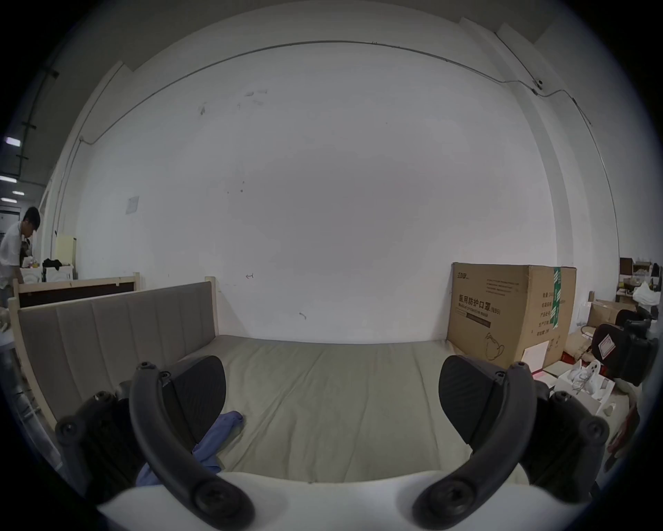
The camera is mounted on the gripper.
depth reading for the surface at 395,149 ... 108.4cm
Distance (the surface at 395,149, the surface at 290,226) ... 83.3cm
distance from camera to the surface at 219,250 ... 113.3cm
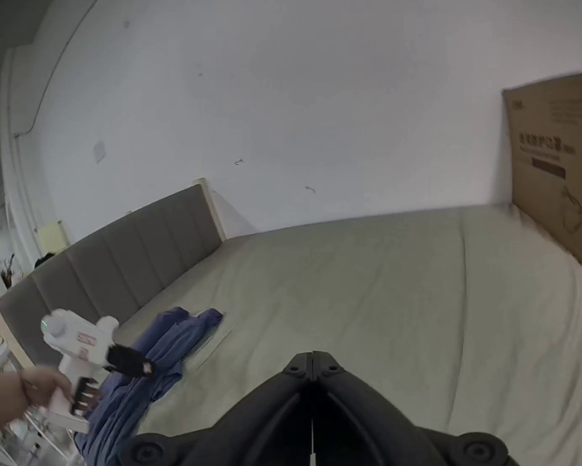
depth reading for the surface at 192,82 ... 109.3cm
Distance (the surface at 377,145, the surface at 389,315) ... 74.0cm
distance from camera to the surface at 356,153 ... 95.9cm
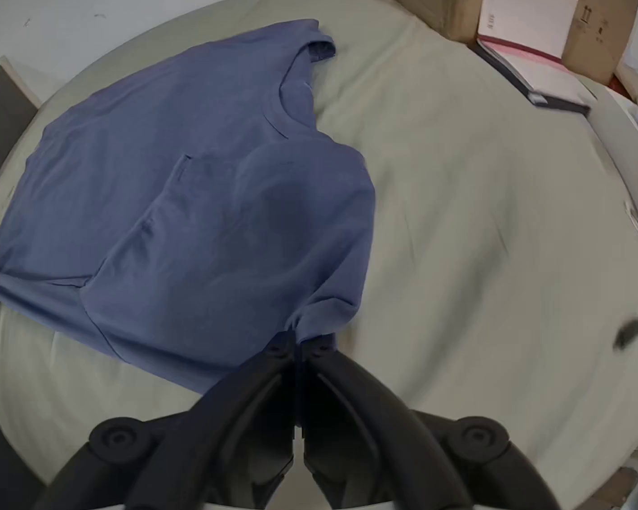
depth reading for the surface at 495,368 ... 12.2cm
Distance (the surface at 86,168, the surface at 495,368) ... 42.3cm
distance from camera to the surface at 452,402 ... 11.9cm
